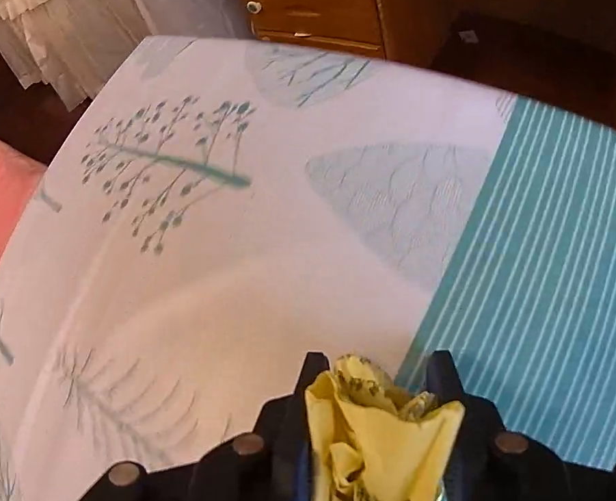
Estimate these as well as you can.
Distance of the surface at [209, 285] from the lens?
~16.1 cm

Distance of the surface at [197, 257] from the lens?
~16.7 cm

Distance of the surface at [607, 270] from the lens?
~11.5 cm

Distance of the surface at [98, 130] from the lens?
~22.8 cm

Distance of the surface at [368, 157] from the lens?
~16.0 cm

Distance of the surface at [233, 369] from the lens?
~14.5 cm

